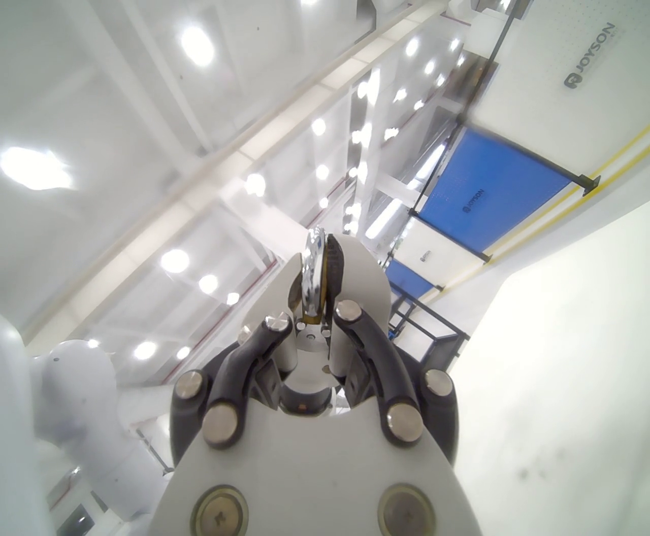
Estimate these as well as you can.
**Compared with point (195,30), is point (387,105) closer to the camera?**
No

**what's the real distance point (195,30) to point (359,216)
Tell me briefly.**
That's roughly 13.9 feet.

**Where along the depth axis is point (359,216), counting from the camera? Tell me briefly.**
Point (359,216) sits about 18.7 feet away.

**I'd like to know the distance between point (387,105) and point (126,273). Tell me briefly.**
They're about 15.0 feet apart.

